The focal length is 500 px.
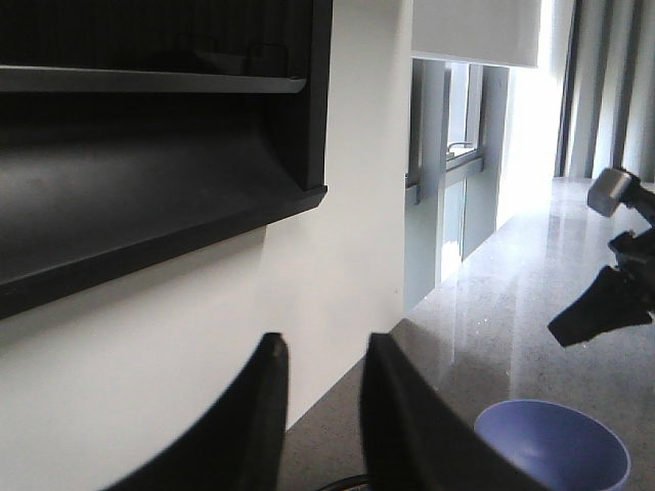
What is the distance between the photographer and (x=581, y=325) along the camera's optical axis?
45.2cm

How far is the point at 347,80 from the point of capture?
652mm

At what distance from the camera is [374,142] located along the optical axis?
0.741m

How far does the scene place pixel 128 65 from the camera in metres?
0.335

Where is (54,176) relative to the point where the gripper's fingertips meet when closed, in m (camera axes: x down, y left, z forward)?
(-0.062, 0.162, 0.187)

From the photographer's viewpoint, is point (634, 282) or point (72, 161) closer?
point (72, 161)

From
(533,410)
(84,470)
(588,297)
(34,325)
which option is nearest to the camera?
(34,325)

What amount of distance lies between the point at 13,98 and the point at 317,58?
26.0 cm

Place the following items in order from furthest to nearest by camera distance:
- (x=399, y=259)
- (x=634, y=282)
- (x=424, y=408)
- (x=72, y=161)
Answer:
(x=399, y=259), (x=634, y=282), (x=72, y=161), (x=424, y=408)

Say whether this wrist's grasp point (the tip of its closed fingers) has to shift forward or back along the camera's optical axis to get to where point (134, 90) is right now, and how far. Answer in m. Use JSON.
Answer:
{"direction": "forward", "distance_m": 0.197}

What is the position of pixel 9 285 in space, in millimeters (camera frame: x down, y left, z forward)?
(31, 164, 263)

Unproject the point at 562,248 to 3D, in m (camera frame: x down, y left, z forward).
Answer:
(0.059, -0.601, 1.304)

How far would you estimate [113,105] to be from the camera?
341 mm

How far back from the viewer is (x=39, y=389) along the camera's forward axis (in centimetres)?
35.6

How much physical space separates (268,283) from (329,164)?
0.176 metres

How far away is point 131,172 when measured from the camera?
347 mm

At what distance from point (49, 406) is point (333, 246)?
391 mm

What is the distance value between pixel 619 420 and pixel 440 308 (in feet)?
1.211

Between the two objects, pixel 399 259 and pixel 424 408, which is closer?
pixel 424 408

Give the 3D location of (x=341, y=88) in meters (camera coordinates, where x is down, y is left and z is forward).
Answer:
(-0.174, -0.017, 0.643)

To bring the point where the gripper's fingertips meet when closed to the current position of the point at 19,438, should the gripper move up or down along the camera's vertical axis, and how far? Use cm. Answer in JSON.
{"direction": "down", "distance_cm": 11.3}

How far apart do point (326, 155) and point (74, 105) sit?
35.6 centimetres

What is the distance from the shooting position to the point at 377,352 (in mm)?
100

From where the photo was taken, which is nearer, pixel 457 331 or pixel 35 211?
pixel 35 211

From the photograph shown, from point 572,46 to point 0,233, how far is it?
7.784ft

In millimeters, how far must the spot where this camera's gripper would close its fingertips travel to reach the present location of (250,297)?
437

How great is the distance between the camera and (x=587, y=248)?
1300 millimetres
